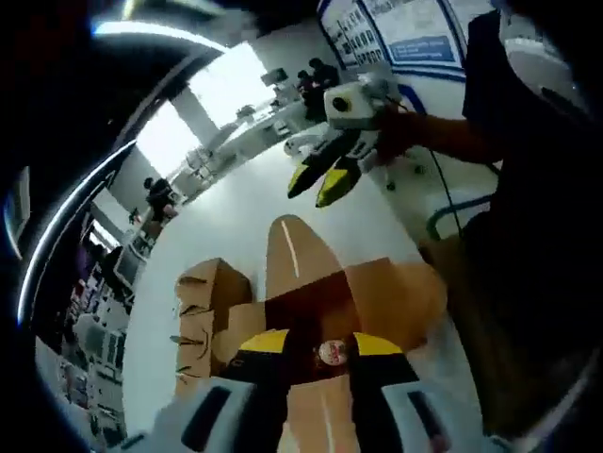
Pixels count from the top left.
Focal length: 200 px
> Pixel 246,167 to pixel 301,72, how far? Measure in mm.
The distance is about 3473 millimetres.
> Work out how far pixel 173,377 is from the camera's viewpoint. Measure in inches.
It's 11.7 inches away.
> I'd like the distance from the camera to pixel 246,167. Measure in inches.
Depth: 32.8 inches.
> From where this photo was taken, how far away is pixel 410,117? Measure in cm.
Estimated at 25.0 centimetres.
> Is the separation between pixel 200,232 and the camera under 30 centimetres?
no
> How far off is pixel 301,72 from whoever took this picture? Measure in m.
I'd say 2.739 metres.
